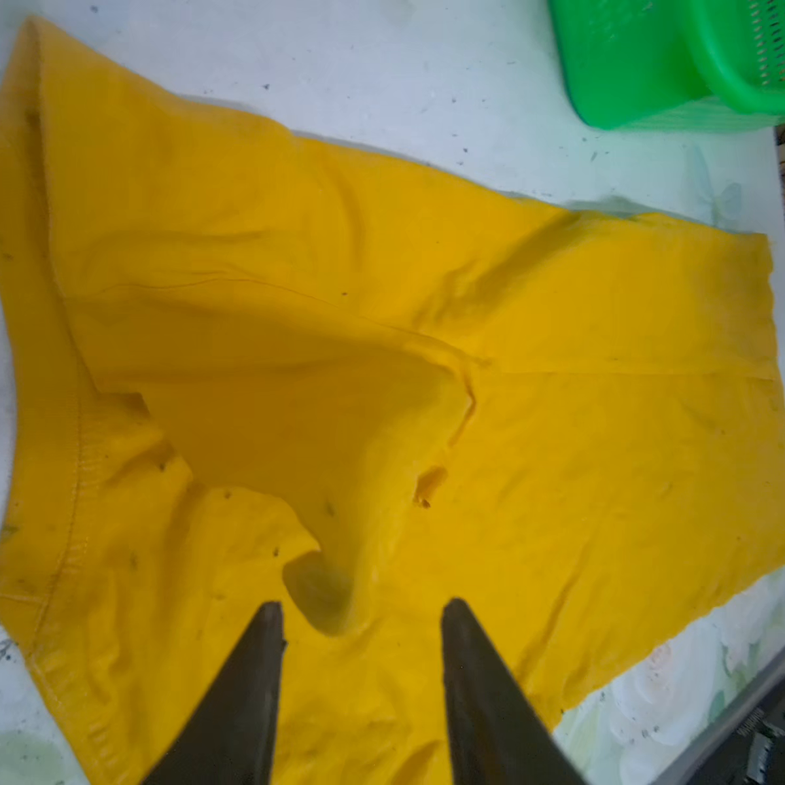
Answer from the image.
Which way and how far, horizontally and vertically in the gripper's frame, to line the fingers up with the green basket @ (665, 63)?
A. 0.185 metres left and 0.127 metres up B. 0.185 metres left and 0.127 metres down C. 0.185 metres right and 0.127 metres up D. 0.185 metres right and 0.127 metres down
C

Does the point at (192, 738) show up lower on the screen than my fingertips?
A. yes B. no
A

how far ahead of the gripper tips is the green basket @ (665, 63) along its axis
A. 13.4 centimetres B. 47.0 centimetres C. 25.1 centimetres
C

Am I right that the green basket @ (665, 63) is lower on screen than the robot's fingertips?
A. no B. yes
A

